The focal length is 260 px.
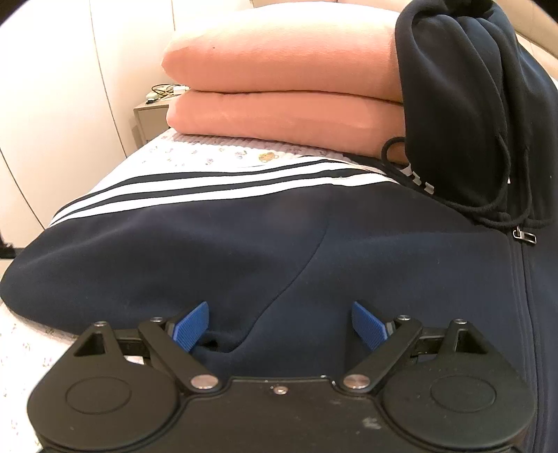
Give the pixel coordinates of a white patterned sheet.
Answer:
(195, 153)

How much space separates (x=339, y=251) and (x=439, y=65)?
0.203 m

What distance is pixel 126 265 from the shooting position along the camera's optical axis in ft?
0.468

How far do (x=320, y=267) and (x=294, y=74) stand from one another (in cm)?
21.7

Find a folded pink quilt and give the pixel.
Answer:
(279,70)

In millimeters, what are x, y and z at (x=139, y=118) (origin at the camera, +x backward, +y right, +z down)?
(-909, -618, -531)

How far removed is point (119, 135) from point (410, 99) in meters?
1.145

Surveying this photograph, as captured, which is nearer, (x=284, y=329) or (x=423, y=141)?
(x=284, y=329)

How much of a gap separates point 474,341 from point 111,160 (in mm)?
1232

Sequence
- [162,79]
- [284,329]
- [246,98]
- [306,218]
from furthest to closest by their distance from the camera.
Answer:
[162,79] > [246,98] > [306,218] > [284,329]

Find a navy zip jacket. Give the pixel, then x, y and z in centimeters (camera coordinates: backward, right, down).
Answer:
(174, 251), at (-14.9, -6.6, 0.7)

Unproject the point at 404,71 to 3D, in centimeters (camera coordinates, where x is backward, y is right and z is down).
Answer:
(-17.8, 11.2, -15.4)

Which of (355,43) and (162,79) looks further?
(162,79)

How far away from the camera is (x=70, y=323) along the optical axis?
11.5cm

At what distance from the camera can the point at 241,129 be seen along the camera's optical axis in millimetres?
304

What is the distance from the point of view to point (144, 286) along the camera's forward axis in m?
0.139

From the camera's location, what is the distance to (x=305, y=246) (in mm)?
154

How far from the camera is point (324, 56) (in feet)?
0.704

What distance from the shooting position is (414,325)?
0.082 m

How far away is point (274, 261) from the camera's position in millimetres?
148
